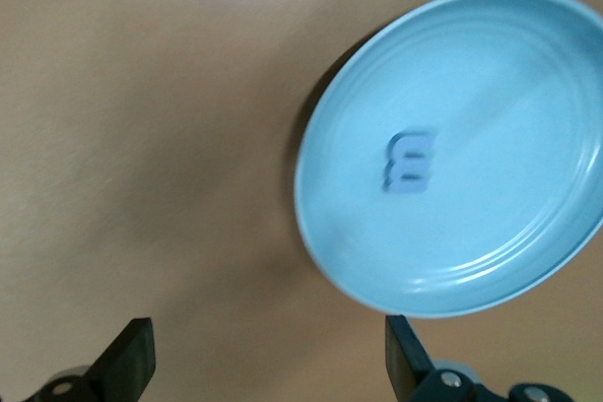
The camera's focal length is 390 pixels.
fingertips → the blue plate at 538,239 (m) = 0.196
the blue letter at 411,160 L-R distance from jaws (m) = right 0.078
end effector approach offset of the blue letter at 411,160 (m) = 0.070
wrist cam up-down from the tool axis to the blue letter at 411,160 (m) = up 0.063
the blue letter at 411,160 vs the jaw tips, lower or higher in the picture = higher
